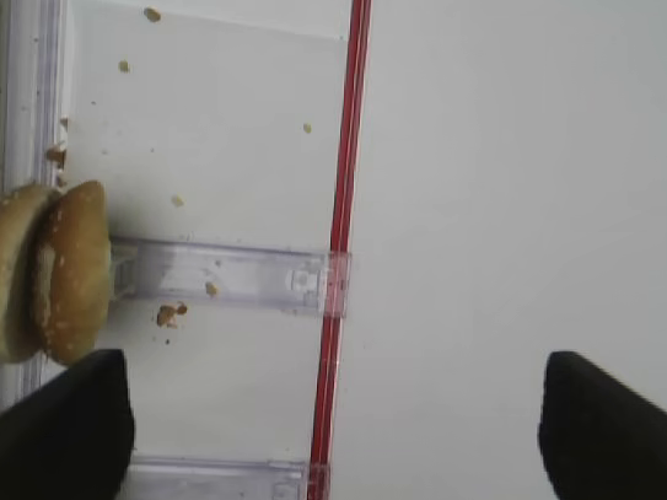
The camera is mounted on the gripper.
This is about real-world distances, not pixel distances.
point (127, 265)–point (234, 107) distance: 4.0 in
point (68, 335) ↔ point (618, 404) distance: 9.0 in
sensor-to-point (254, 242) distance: 13.4 in
